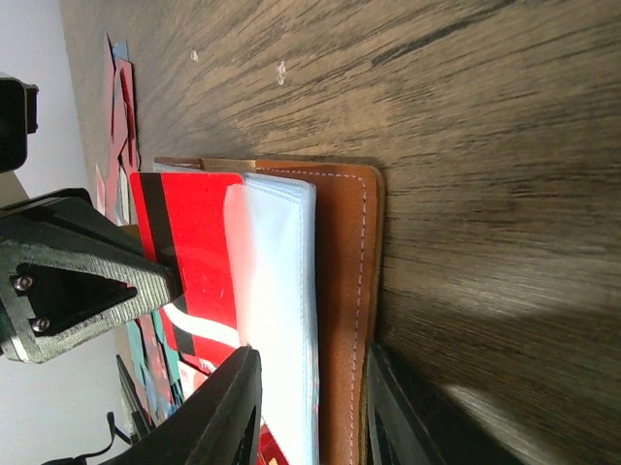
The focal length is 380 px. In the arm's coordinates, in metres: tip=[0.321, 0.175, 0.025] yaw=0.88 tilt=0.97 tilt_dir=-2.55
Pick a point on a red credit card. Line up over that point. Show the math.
Red credit card: at (179, 205)
Going straight down, the gripper lands at: (347, 356)
Gap right in the image ≈ -0.078 m
Gap up in the image ≈ 0.034 m
Image right, in the arm's axes = (cos(yaw), sin(yaw)) = (cos(0.88), sin(0.88)) = (0.637, 0.771)
Image up, in the arm's axes = (-sin(yaw), cos(yaw)) = (-0.771, 0.637)
Move = gap right × image right + gap up × image up = -0.078 × (0.637, 0.771) + 0.034 × (-0.771, 0.637) = (-0.076, -0.038) m
Target = tip + move = (0.321, 0.175) + (-0.076, -0.038) = (0.245, 0.137) m
Distance to move = √((-0.076)² + (-0.038)²) = 0.085 m
Lined up already (within 0.02 m)? 0.085 ≥ 0.02, so no
